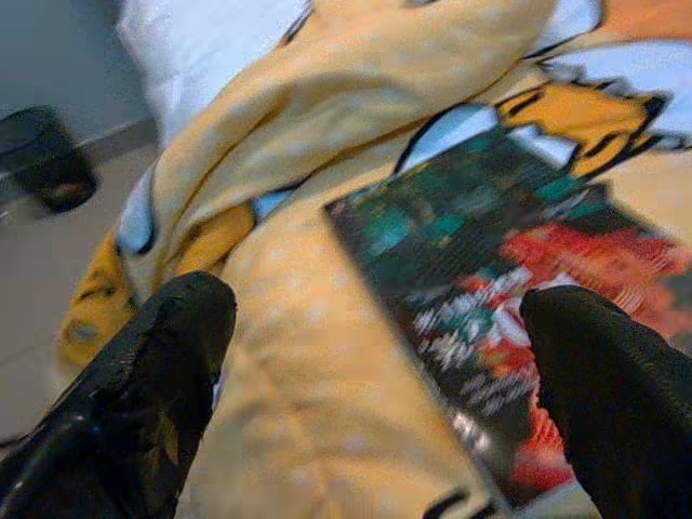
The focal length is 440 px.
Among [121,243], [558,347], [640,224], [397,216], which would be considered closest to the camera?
[558,347]

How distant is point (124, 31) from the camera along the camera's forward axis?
0.83 m

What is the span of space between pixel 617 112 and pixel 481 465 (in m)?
0.24

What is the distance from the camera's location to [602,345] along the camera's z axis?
0.240 feet

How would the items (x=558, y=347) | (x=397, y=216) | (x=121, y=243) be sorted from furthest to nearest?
(x=121, y=243) → (x=397, y=216) → (x=558, y=347)

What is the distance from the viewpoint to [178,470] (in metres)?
0.07

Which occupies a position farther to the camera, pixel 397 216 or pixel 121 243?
pixel 121 243

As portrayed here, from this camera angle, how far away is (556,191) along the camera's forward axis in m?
0.25

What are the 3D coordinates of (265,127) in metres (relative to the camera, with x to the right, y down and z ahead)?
(-0.052, -0.087, 0.292)

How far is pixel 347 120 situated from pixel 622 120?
0.565 ft

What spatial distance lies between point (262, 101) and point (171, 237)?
0.11 metres

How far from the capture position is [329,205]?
285mm

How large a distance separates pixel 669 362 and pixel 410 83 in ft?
0.87

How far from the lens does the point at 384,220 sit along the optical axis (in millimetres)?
265

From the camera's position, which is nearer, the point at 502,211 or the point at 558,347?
the point at 558,347

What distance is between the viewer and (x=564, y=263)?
213 mm

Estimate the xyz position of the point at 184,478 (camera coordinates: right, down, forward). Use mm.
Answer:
(-27, 37, 75)

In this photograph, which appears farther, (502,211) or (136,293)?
(136,293)

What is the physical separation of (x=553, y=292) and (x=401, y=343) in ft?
0.40

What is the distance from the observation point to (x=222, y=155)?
0.29m

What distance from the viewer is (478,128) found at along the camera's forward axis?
0.30 metres

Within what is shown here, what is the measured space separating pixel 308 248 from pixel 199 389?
0.641 ft

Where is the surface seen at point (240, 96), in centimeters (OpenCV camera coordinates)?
(-6.9, -10.8, 29.4)
